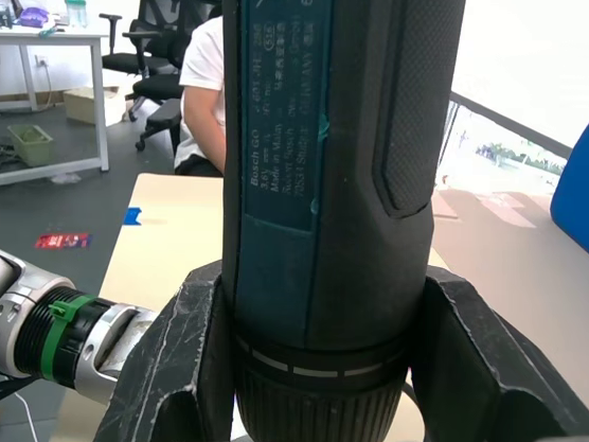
Q1. Point [501, 346] from point [445, 308], distance, in centimeters?
A1. 1.1 cm

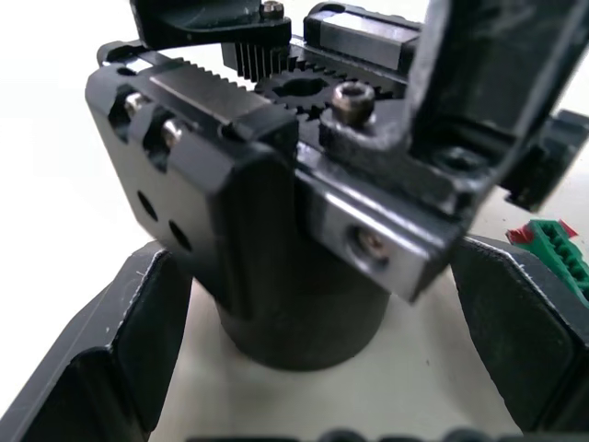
Q2. Point [337, 307] from point [518, 286], distance?
1) 14.9 cm 2) 7.1 cm 3) 1.6 cm 4) 3.4 cm
A2. 4) 3.4 cm

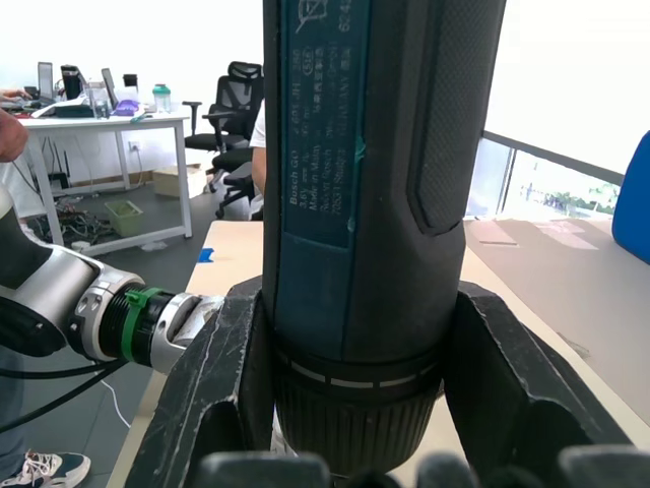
Q3. Point [407, 317] from point [306, 216], distance?
1) 5.1 cm 2) 2.4 cm
A3. 2) 2.4 cm

